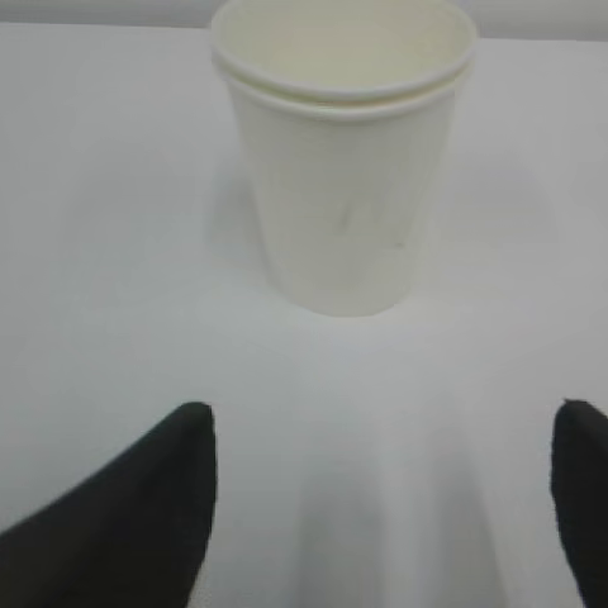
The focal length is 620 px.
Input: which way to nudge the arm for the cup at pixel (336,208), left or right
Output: left
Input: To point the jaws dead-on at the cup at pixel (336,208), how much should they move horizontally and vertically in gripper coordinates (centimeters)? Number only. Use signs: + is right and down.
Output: [-1.3, -3.1]
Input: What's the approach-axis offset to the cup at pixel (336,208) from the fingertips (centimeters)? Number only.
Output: 6.4
